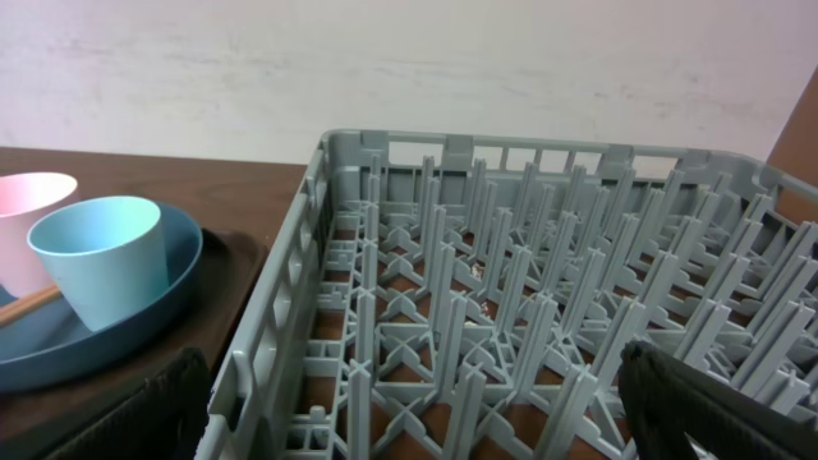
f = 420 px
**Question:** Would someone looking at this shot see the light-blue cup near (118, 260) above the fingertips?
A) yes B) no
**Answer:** A) yes

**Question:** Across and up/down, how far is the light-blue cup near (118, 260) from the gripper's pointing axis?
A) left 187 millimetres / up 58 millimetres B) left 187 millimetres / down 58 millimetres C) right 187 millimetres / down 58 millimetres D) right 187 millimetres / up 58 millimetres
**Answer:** B) left 187 millimetres / down 58 millimetres

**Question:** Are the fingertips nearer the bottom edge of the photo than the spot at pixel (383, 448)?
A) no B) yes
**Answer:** A) no

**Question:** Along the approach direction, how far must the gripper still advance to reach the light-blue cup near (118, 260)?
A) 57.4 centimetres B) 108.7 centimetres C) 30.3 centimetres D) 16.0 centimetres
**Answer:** D) 16.0 centimetres

